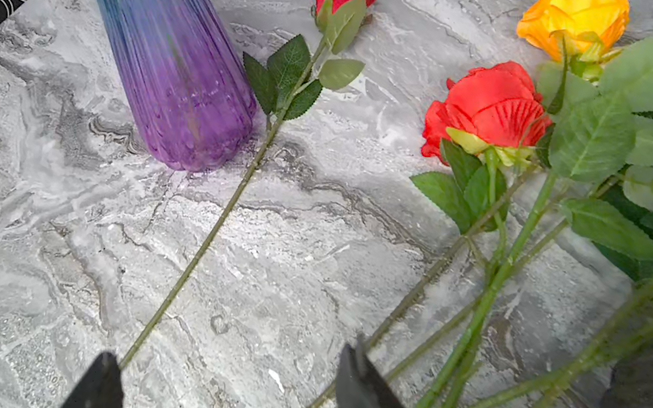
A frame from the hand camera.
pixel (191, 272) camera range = 337 mm
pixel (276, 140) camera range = 387 mm
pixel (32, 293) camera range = 331 mm
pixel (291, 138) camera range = 387 mm
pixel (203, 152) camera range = 341 mm
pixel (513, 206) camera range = 353 mm
